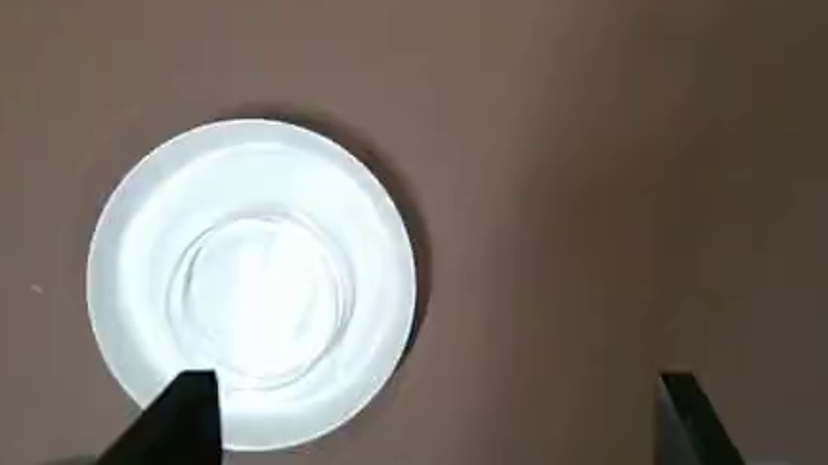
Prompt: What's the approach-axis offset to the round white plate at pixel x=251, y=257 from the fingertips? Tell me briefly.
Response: Looks like 9.9 inches.

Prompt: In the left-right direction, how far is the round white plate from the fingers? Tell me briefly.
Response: Probably 4.9 inches to the left.

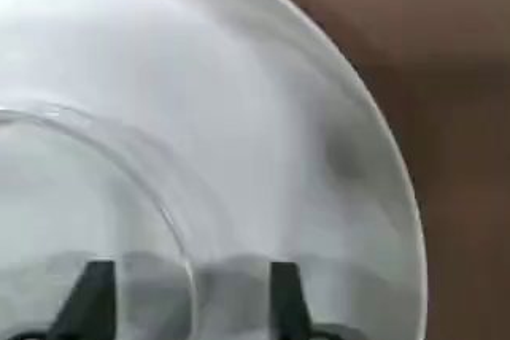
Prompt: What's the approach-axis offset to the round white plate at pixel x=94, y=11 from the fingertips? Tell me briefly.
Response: Looks like 0.3 inches.

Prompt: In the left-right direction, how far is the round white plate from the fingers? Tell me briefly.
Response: Probably 1.0 inches to the left.

